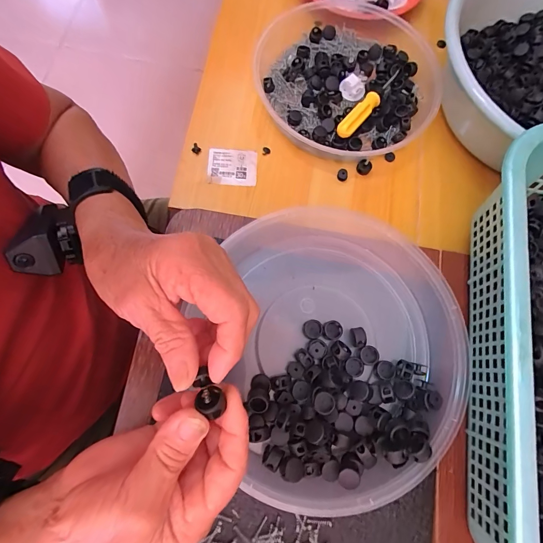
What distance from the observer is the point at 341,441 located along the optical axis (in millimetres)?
257

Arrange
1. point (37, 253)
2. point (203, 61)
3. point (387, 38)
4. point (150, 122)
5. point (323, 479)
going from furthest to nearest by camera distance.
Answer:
1. point (150, 122)
2. point (203, 61)
3. point (387, 38)
4. point (323, 479)
5. point (37, 253)

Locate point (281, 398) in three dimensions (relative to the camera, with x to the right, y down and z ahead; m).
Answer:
(0.008, 0.106, 0.266)

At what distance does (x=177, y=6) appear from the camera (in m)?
1.15

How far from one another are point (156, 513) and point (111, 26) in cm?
151.3

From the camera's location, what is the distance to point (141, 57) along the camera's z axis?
3.714 ft

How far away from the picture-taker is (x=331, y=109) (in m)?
0.41

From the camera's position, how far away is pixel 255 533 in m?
0.26

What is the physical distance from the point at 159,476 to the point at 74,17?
157.3cm

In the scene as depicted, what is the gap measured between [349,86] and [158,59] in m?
1.01

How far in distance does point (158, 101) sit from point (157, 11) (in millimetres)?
304

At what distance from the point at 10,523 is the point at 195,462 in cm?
10.9

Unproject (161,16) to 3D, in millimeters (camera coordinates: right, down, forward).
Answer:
(-398, -918, 1145)

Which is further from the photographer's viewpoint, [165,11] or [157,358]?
[165,11]

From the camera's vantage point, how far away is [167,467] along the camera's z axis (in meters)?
0.17

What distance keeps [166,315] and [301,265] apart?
0.520 ft

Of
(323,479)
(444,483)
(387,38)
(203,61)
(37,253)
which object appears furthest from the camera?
(203,61)

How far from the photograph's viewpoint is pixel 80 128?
11.32 inches

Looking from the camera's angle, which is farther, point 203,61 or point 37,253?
point 203,61

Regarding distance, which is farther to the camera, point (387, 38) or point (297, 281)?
point (387, 38)

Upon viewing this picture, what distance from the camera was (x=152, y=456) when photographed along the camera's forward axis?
0.17 m

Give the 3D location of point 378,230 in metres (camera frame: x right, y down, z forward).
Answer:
(0.097, -0.037, 0.287)

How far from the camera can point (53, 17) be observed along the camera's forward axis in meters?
1.16
